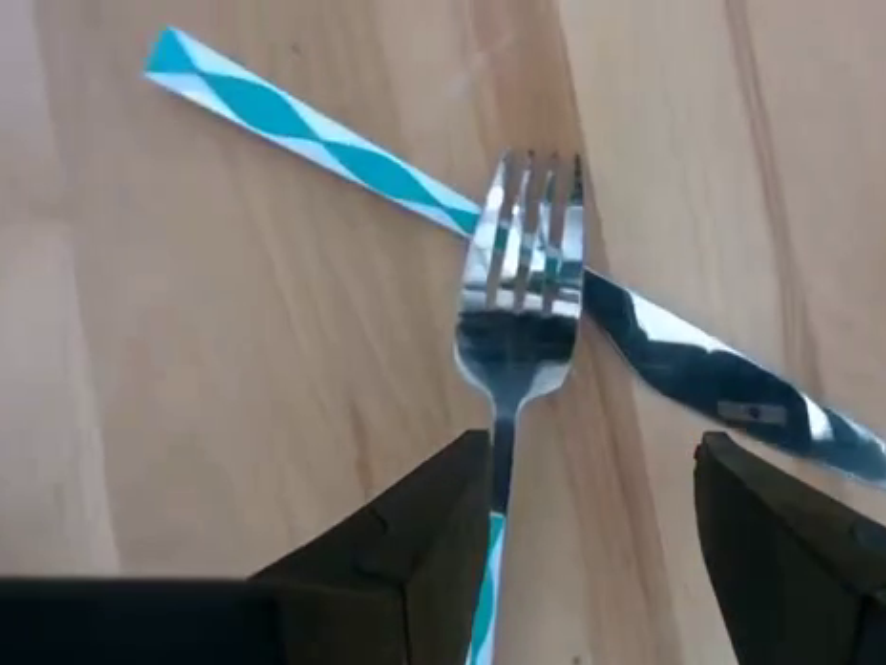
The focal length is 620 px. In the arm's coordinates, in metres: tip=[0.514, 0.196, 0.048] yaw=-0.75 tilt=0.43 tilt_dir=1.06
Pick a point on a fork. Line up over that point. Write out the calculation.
Fork: pixel (522, 279)
Where the gripper would land: (597, 432)
Offset right in the picture ≈ -0.015 m
Offset up in the picture ≈ 0.034 m
Picture right, in the arm's axes = (cos(yaw), sin(yaw)) = (cos(-0.75), sin(-0.75)) = (0.732, -0.682)
Picture up, in the arm's axes = (-sin(yaw), cos(yaw)) = (0.682, 0.732)
Move = offset right × picture right + offset up × picture up = -0.015 × (0.732, -0.682) + 0.034 × (0.682, 0.732) = (0.012, 0.035) m
Goal = tip + move = (0.514, 0.196) + (0.012, 0.035) = (0.526, 0.231) m
Length of the move = √(0.012² + 0.035²) = 0.037 m
Lined up to begin with (within 0.02 m)? 0.037 ≥ 0.02, so no
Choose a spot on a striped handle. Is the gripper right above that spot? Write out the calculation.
Striped handle: pixel (191, 69)
Where the gripper would land: (597, 432)
Offset right in the picture ≈ -0.098 m
Offset up in the picture ≈ 0.088 m
Picture right, in the arm's axes = (cos(yaw), sin(yaw)) = (cos(-0.75), sin(-0.75)) = (0.732, -0.682)
Picture up, in the arm's axes = (-sin(yaw), cos(yaw)) = (0.682, 0.732)
Move = offset right × picture right + offset up × picture up = -0.098 × (0.732, -0.682) + 0.088 × (0.682, 0.732) = (-0.012, 0.131) m
Goal = tip + move = (0.514, 0.196) + (-0.012, 0.131) = (0.502, 0.327) m
Length of the move = √((-0.012)² + 0.131²) = 0.132 m
Lined up (within 0.02 m)? 0.132 ≥ 0.02, so no
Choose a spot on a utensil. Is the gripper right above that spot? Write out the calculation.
Utensil: pixel (688, 364)
Where the gripper would land: (597, 432)
Offset right in the picture ≈ 0.022 m
Offset up in the picture ≈ 0.016 m
Picture right, in the arm's axes = (cos(yaw), sin(yaw)) = (cos(-0.75), sin(-0.75)) = (0.732, -0.682)
Picture up, in the arm's axes = (-sin(yaw), cos(yaw)) = (0.682, 0.732)
Move = offset right × picture right + offset up × picture up = 0.022 × (0.732, -0.682) + 0.016 × (0.682, 0.732) = (0.027, -0.003) m
Goal = tip + move = (0.514, 0.196) + (0.027, -0.003) = (0.541, 0.193) m
Length of the move = √(0.027² + (-0.003)²) = 0.027 m
Lined up (within 0.02 m)? 0.027 ≥ 0.02, so no
